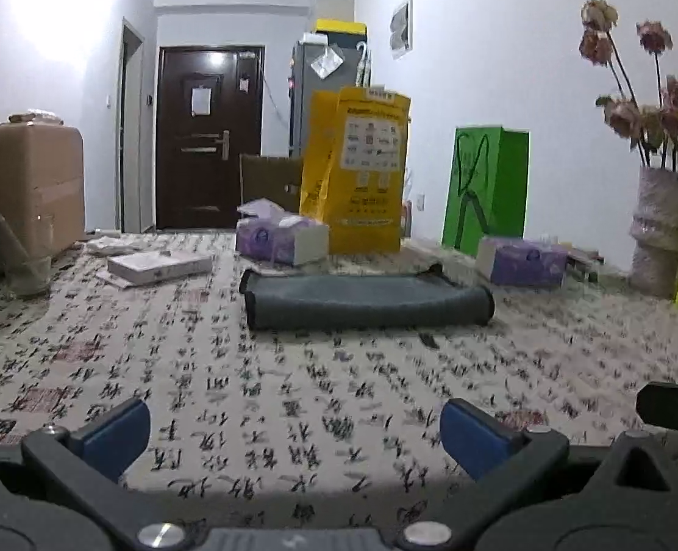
how far between the spot at pixel x=192, y=222 and the spot at pixel x=313, y=183
Use feet. No need to be exact. Format: JSON
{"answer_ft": 14}
Determine whether the spot at pixel x=144, y=161 is located at a distance greater than 9 ft from the camera. Format: JSON
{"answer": true}
For this image, determine the depth of the spot at pixel x=438, y=270. Use feet. No need to be exact. Format: JSON
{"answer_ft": 2}
